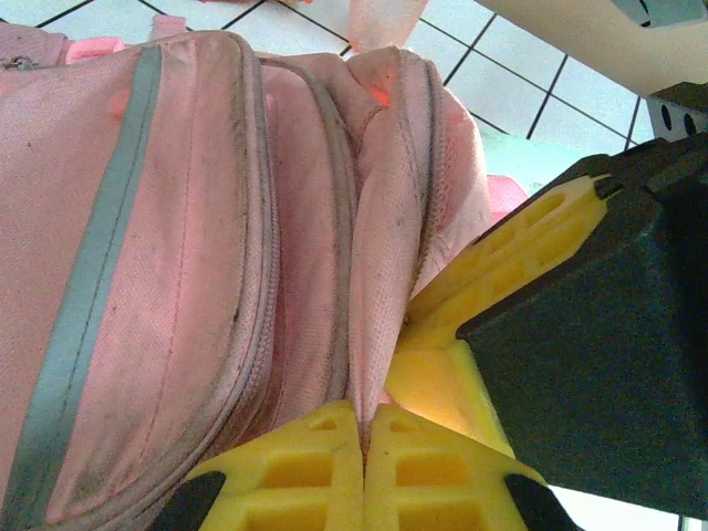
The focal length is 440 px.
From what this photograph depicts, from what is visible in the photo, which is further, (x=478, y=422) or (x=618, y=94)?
(x=618, y=94)

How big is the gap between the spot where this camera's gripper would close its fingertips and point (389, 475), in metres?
0.030

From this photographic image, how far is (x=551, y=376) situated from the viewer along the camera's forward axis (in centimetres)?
7.9

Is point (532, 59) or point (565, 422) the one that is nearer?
point (565, 422)

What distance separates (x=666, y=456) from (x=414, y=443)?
0.045 metres

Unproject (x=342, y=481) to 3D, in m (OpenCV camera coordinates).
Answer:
(-0.001, 0.031, 0.062)

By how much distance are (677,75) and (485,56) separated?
0.259 m

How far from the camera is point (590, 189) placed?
9.1 cm

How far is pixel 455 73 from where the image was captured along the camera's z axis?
458 millimetres

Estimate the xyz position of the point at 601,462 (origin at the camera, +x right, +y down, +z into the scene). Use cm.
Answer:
(4.8, 3.7, 8.3)

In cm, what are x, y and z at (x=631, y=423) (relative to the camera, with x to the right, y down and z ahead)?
(4.9, 2.7, 7.7)

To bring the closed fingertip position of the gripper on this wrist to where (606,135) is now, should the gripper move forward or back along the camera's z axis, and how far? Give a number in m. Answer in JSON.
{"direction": "forward", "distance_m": 0.377}

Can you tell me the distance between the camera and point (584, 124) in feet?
1.539

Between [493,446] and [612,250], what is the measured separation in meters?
0.049

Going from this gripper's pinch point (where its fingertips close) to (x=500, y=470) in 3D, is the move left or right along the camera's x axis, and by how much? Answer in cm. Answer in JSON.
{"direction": "right", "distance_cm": 2.1}

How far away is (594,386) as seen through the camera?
0.076 meters

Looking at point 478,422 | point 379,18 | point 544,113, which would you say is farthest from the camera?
point 544,113

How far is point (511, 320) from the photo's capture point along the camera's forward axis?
77 millimetres

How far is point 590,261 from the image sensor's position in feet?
0.219

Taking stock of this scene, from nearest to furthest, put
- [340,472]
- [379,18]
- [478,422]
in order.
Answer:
[340,472] < [478,422] < [379,18]

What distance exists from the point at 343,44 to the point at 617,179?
41.2 centimetres

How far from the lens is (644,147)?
96 millimetres

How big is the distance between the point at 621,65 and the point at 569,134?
194mm

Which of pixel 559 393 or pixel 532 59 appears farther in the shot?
pixel 532 59

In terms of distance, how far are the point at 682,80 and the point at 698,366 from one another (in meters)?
0.637

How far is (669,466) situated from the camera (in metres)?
0.077

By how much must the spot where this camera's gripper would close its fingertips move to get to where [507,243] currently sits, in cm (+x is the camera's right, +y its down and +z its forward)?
(3.6, -4.0, 1.1)
